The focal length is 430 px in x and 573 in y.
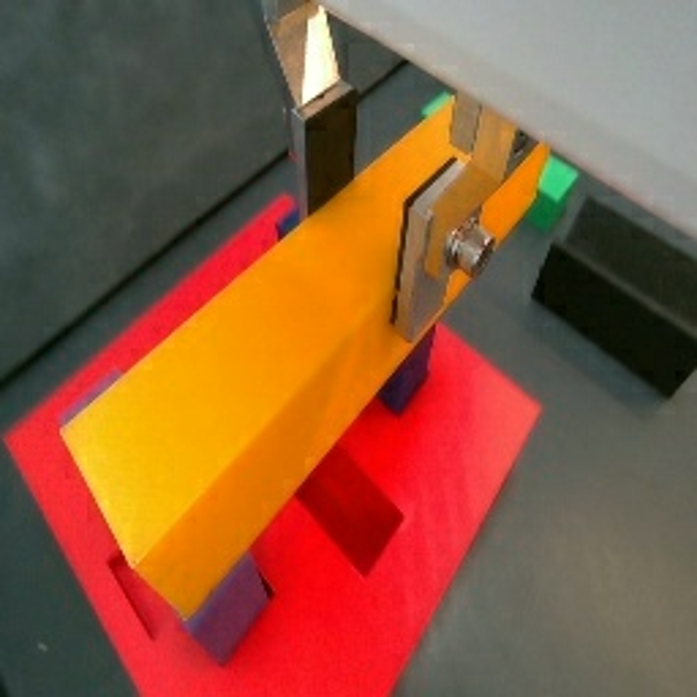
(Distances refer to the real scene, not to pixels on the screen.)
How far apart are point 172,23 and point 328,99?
1.149ft

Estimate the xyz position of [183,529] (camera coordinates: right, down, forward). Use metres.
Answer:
(-0.035, 0.030, 0.096)

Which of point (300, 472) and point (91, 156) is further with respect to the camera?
point (91, 156)

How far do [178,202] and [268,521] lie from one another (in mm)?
334

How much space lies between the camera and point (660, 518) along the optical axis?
286 millimetres

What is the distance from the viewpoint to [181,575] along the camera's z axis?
4.07 inches

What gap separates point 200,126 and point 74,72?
0.341 feet

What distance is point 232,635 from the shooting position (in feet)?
0.63

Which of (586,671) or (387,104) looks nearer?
(586,671)

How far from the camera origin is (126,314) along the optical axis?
0.36 m

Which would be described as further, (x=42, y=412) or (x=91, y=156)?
(x=91, y=156)

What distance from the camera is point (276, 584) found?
0.706ft

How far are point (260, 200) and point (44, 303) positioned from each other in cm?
20.2

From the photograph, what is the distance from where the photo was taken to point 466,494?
0.779ft

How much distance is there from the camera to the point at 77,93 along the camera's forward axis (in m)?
0.35

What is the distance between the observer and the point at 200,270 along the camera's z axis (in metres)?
0.31

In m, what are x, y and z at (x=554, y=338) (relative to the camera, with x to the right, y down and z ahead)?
(0.179, -0.008, 0.356)

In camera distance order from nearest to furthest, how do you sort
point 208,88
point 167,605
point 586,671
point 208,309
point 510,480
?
1. point 208,309
2. point 167,605
3. point 586,671
4. point 510,480
5. point 208,88

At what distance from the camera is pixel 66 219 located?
13.76 inches

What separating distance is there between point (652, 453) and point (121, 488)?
350 mm

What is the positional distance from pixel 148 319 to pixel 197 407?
0.21 meters

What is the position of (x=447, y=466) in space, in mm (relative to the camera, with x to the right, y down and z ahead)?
(62, 50, 245)

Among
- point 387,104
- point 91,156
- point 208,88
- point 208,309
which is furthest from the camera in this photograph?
point 387,104
